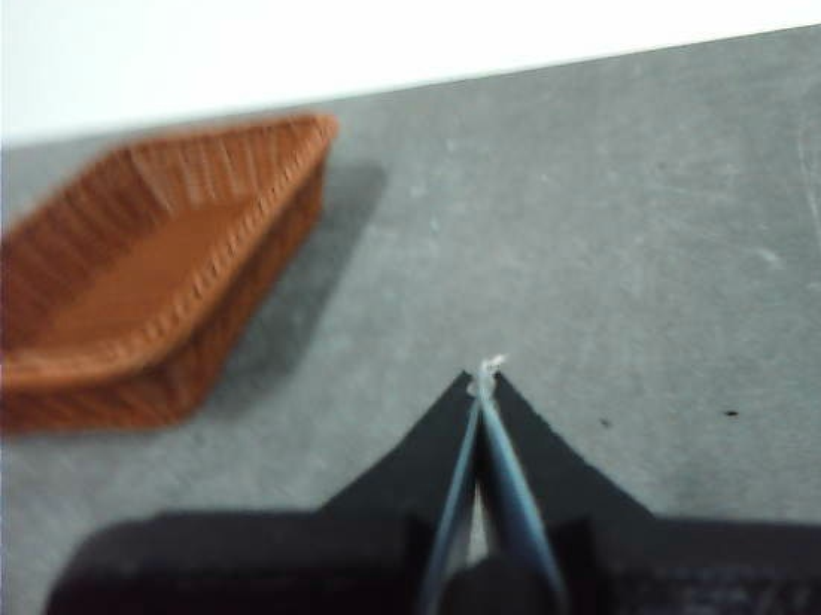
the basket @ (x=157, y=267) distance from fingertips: 41.1 cm
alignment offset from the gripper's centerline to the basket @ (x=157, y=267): left: 23.1 cm and down: 10.7 cm
